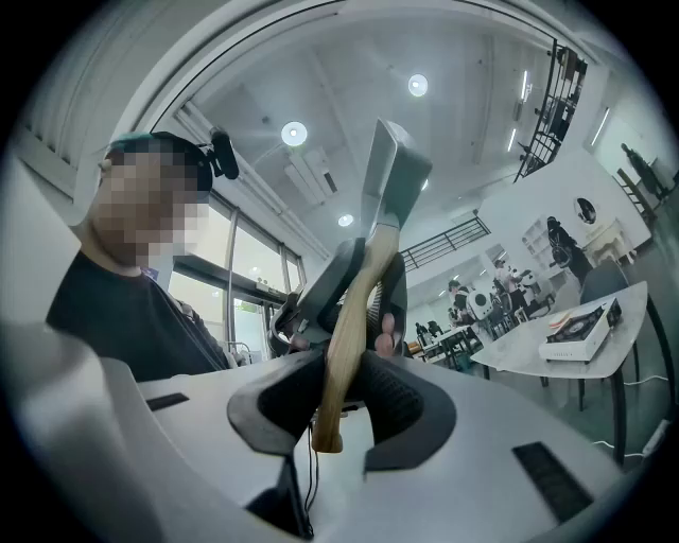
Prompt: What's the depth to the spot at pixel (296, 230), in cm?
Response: 406.4

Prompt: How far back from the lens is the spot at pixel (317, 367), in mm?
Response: 87

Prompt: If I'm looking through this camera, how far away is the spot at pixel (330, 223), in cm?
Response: 480.8

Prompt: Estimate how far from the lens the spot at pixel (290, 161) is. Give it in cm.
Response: 297.9

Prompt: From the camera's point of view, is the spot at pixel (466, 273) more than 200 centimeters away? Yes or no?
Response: yes

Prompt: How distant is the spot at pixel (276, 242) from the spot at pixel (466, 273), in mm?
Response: 5872

